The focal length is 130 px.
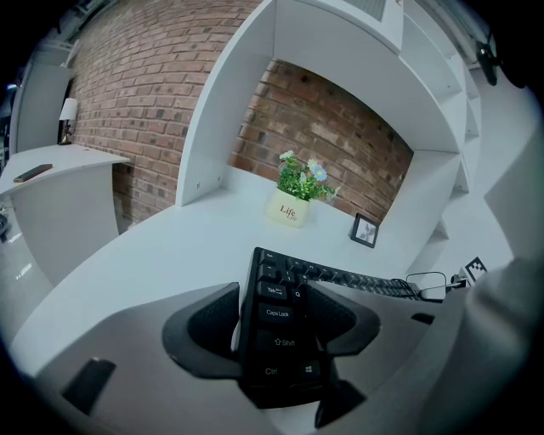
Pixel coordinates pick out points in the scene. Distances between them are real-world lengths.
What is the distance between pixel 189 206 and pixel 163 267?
5.84 inches

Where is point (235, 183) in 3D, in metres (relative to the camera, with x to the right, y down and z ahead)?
(-0.125, -0.113, 0.416)

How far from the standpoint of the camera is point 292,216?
12.68 inches

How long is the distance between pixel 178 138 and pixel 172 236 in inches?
19.96

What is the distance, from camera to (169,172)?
46.4 centimetres

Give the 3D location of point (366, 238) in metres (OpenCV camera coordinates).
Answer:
(0.409, 0.091, 0.483)

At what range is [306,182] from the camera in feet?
0.929

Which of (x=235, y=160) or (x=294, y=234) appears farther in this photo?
(x=235, y=160)

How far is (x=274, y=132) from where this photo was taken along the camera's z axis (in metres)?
0.428

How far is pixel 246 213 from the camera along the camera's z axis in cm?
30.9

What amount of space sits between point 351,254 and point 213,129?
47.9 cm

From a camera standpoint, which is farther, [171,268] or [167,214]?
[167,214]

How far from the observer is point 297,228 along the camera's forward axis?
352 mm

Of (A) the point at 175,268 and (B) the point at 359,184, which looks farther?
(B) the point at 359,184

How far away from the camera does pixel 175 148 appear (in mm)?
426

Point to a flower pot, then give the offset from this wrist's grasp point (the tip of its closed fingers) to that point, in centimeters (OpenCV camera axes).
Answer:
(287, 208), offset (2.9, -7.5, 20.5)

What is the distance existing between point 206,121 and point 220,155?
5.28 inches

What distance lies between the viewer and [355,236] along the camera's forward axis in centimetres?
46.9
